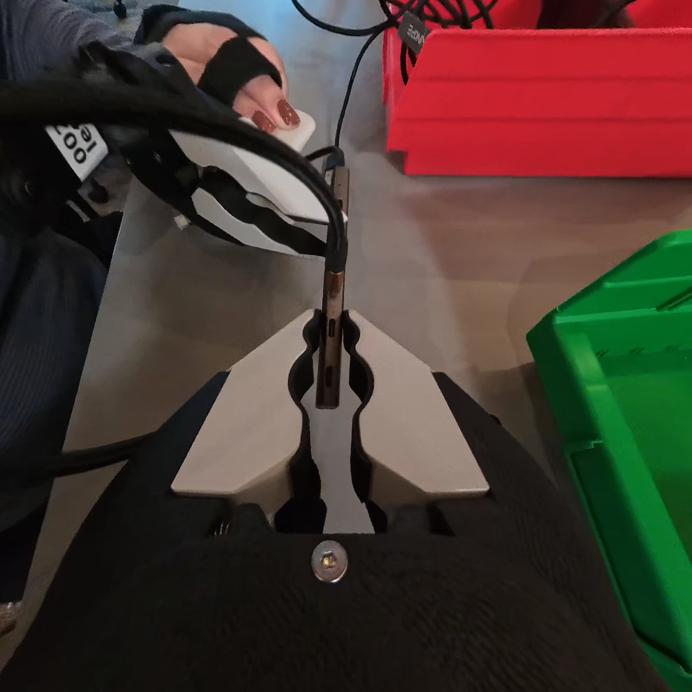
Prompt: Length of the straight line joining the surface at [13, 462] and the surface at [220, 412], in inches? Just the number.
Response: 11.4

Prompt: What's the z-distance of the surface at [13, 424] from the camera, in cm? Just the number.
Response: 23.1

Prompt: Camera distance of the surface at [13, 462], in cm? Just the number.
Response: 24.1

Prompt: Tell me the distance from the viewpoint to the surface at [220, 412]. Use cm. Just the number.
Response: 8.1

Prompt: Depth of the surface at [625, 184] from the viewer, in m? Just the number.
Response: 0.273

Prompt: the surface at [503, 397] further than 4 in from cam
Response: Yep

